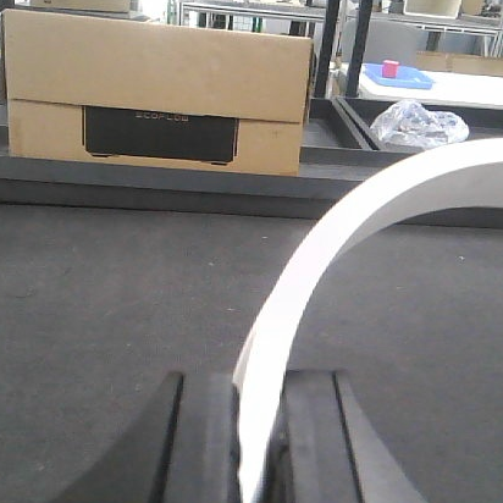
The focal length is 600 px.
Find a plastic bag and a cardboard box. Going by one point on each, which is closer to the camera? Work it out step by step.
Plastic bag: pixel (408, 125), depth ≈ 175.9 cm
Cardboard box: pixel (120, 92), depth ≈ 92.3 cm
Depths: 92.3 < 175.9
Closer to the camera: cardboard box
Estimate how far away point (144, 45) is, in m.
0.901
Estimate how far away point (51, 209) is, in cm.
96.4
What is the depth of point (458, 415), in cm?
63.2
